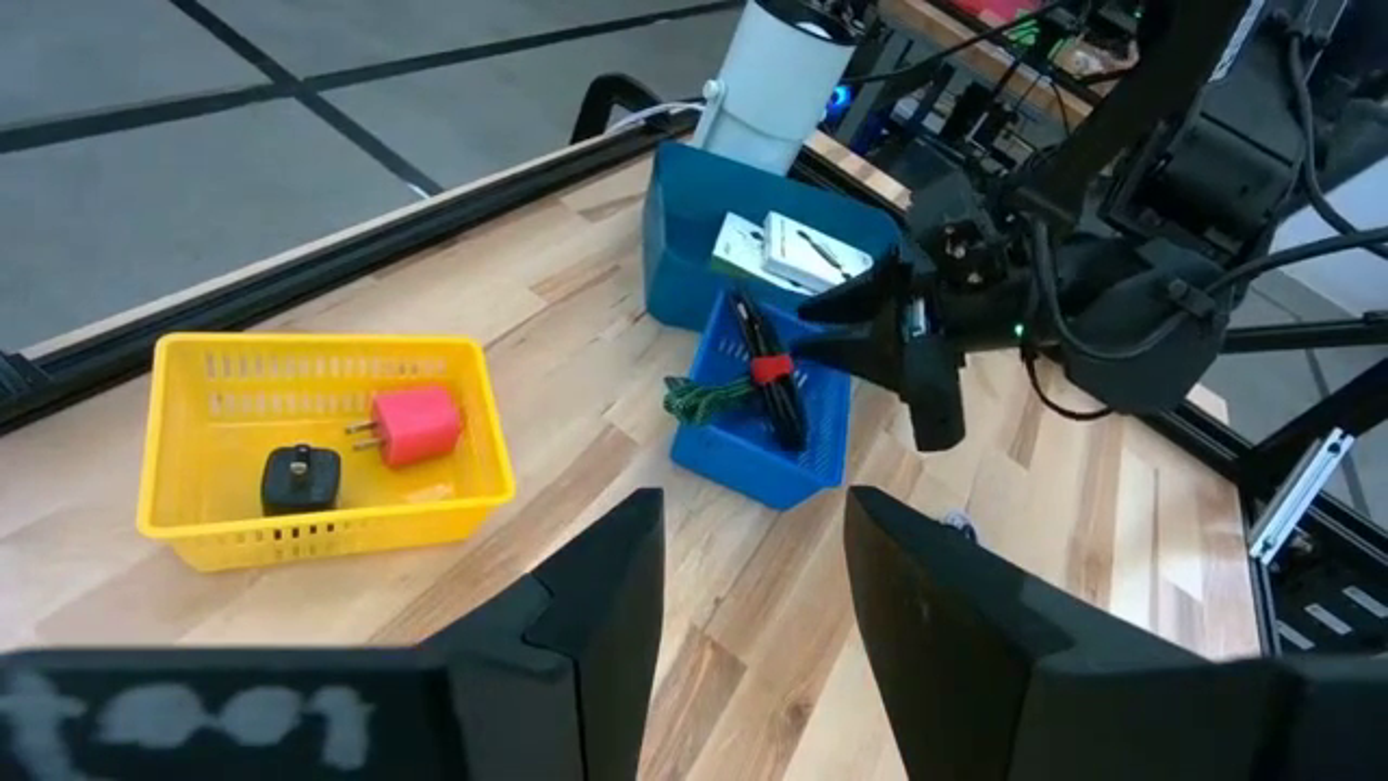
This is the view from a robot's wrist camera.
[request] Is a small cleared corner of the counter enough for the yellow slotted plastic basket @ <256, 391> if it's enough for the small red block @ <417, 419>? Answer in JSON.
[reply] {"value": "no"}
[request] For a close-range photo scan at the same distance, which of the small red block @ <417, 419> or the yellow slotted plastic basket @ <256, 391> would take more shots to cover completely? Answer in JSON.
[reply] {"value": "the yellow slotted plastic basket"}
[request] Which way should I slide the crop box to centre the yellow slotted plastic basket @ <256, 391>, right or left? Answer in JSON.
[reply] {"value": "left"}
